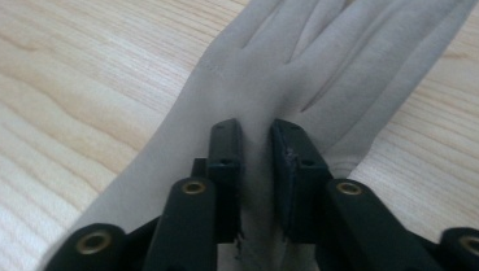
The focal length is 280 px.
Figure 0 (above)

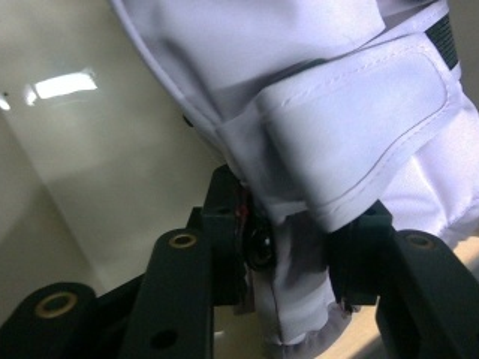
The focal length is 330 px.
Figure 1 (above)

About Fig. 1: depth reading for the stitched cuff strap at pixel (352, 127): 0.07 meters
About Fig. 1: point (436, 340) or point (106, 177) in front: point (436, 340)
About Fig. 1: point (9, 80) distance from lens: 0.15 meters
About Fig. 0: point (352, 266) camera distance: 0.05 meters
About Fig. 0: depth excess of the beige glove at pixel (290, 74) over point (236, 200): 0.03 meters
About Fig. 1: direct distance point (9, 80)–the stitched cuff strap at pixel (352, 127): 0.15 meters
